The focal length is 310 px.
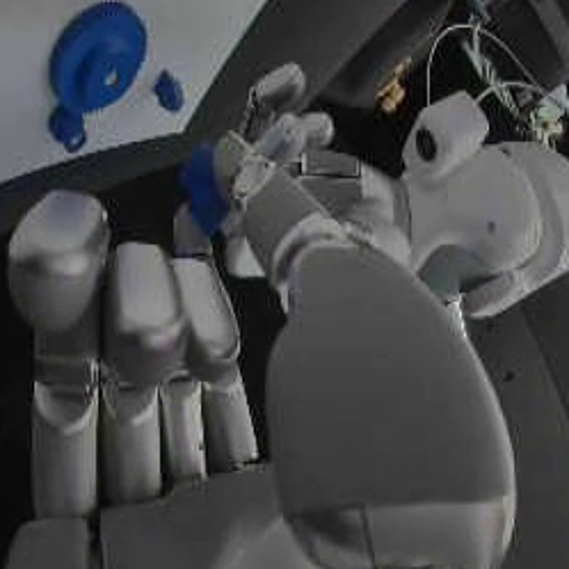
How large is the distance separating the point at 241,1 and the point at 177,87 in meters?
0.076

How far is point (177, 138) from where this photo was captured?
32.5 centimetres

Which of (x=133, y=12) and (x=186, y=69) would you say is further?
(x=186, y=69)

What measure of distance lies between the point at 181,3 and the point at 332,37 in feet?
1.075

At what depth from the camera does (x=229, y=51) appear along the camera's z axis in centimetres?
25.3

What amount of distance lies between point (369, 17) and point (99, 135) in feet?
1.506

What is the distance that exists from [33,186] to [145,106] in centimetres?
10.4

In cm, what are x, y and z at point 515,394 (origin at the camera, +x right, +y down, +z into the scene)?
(158.0, 58.1, 173.7)

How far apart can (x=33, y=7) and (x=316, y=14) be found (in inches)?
12.69

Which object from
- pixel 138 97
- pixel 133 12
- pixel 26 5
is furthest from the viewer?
pixel 138 97

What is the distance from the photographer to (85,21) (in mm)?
111

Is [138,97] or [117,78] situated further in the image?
[138,97]

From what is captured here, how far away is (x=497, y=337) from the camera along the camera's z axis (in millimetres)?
2061

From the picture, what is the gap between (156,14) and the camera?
0.154 metres

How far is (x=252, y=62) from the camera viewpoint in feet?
1.034

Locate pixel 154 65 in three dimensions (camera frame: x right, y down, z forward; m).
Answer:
(-0.092, -0.129, 0.191)

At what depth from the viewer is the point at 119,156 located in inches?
10.13

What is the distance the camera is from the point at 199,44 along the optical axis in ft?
0.699

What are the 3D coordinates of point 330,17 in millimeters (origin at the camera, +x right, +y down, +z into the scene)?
(66, -282, 352)

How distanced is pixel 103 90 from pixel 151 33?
0.050 m

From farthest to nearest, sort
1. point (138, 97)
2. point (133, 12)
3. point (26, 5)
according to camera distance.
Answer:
point (138, 97), point (133, 12), point (26, 5)

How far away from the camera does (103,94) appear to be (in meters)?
0.145
